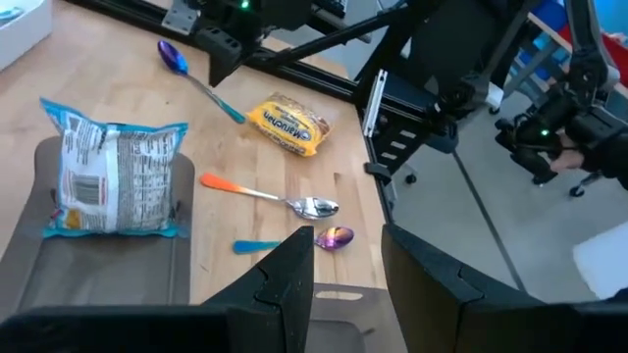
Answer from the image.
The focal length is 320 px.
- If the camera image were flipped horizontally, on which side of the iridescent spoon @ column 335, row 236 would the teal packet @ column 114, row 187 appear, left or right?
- right
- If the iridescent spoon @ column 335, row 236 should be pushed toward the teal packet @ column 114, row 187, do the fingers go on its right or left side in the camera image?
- right
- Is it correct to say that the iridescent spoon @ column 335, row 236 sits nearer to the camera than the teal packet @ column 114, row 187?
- no
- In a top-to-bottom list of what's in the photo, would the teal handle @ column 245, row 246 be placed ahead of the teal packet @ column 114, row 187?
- no
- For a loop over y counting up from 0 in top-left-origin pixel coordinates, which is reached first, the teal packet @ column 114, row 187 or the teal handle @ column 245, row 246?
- the teal packet
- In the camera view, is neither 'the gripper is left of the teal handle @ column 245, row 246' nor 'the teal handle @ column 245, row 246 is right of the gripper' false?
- no
